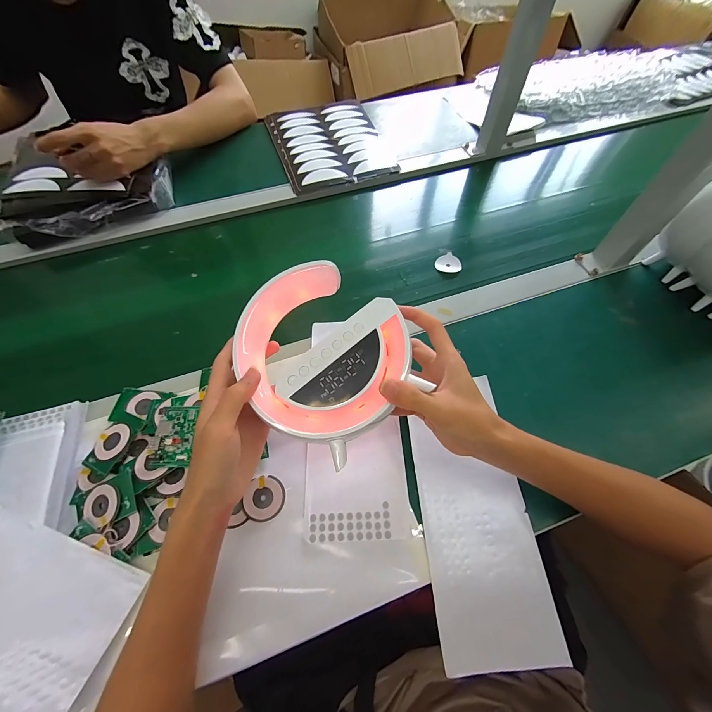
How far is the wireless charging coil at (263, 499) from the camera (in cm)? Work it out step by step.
Opposite edges: (263, 475), (263, 522)
True size ~ 4.7 cm
Size in pixels = 522 - 475 = 47 px
Focal length ~ 310 px
Depth = focal length * true size / size in pixels = 310 * 4.7 / 47 = 31.0 cm
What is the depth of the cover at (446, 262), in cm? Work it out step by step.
Opposite edges: (434, 265), (462, 265)
True size ~ 4.4 cm
Size in pixels = 462 - 434 = 28 px
Depth = focal length * true size / size in pixels = 310 * 4.4 / 28 = 48.7 cm
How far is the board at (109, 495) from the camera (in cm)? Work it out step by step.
Opposite edges: (78, 517), (134, 488)
True size ~ 6.0 cm
Size in pixels = sqrt((134 - 78)**2 + (517 - 488)**2) = 63 px
Depth = focal length * true size / size in pixels = 310 * 6.0 / 63 = 29.5 cm
